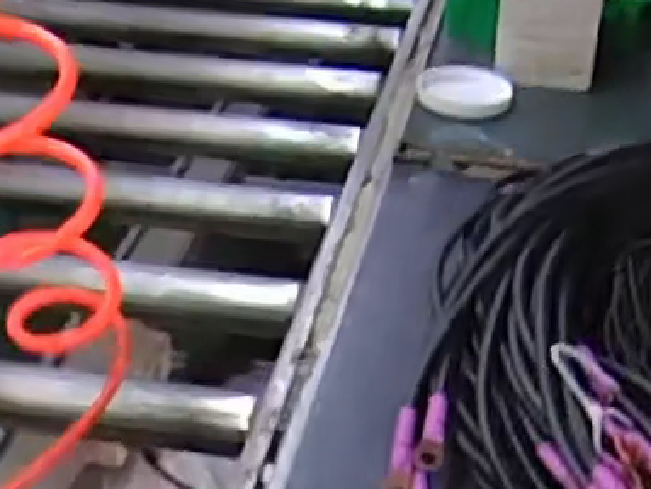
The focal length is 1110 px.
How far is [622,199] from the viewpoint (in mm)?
807

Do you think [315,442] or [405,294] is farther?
[405,294]

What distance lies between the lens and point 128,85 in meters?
1.377

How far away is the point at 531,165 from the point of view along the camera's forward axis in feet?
3.386

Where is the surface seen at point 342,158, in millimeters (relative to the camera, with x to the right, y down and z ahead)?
(19, -93, 1199)

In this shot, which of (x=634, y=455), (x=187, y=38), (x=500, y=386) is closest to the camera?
(x=634, y=455)

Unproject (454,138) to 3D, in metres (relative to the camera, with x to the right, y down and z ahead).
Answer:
(0.127, -0.105, 1.082)

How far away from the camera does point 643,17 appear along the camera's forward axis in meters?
1.258

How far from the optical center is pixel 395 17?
4.754 ft

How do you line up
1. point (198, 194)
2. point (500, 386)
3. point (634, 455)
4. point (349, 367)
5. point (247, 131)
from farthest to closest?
point (247, 131)
point (198, 194)
point (349, 367)
point (500, 386)
point (634, 455)

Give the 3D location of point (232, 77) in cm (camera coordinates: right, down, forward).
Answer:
(-11.3, -20.3, 134.7)

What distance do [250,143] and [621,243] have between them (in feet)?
1.692

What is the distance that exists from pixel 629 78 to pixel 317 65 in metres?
0.374

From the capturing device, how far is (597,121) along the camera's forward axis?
1.128 metres

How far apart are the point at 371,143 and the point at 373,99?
14.9 cm

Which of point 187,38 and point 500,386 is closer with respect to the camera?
point 500,386

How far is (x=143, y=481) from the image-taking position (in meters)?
1.161

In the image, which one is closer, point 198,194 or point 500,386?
point 500,386

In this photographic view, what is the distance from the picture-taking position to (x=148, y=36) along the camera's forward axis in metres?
1.445

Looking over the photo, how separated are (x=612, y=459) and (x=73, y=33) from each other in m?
1.045

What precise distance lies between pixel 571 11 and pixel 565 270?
1.494 feet

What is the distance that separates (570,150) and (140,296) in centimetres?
43.8

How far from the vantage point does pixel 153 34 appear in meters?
1.448
